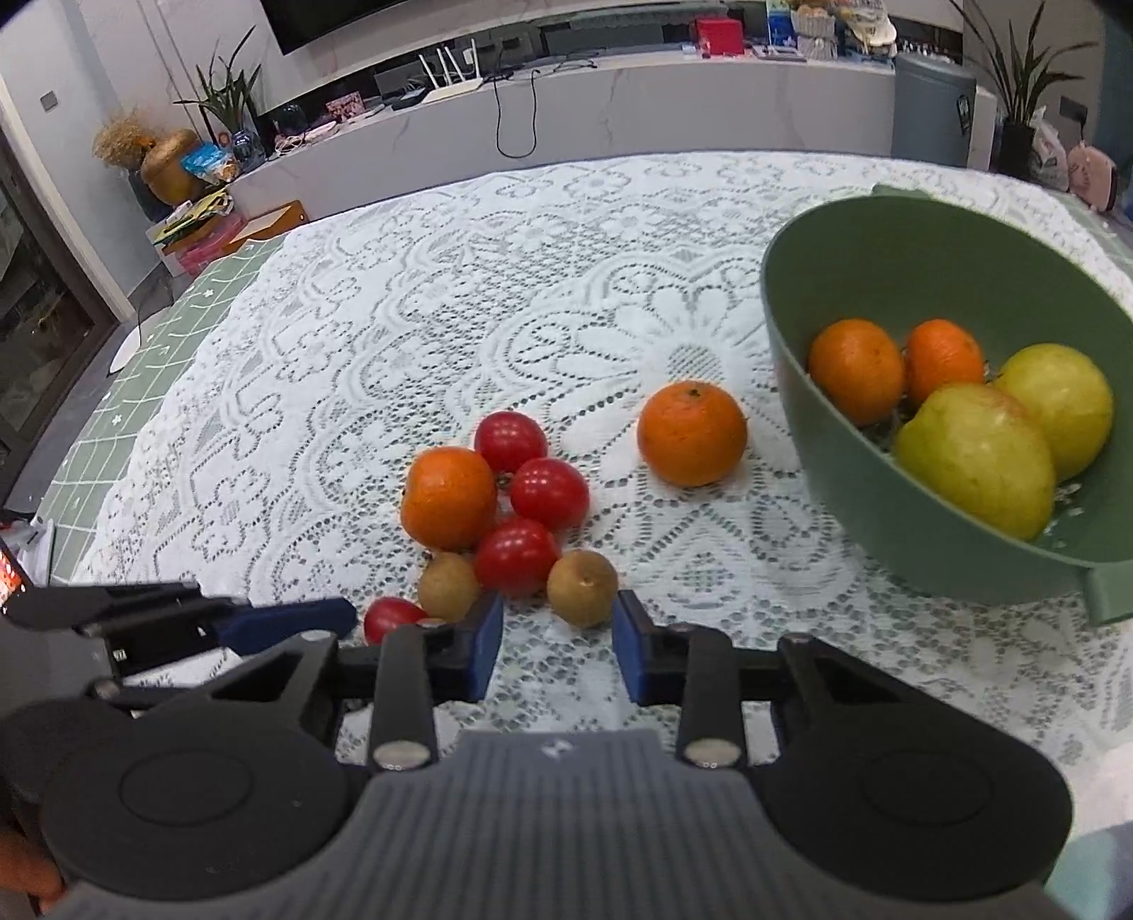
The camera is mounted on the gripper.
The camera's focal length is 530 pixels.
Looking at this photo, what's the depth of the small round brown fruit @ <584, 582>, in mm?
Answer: 180 millimeters or so.
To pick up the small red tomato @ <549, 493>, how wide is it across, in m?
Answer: That'd be about 0.03 meters.
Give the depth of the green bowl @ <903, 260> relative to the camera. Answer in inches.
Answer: About 8 inches.
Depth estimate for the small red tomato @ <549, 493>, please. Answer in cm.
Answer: The small red tomato @ <549, 493> sits about 21 centimeters away.
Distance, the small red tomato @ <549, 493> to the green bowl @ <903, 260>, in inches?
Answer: About 8 inches, straight-line.
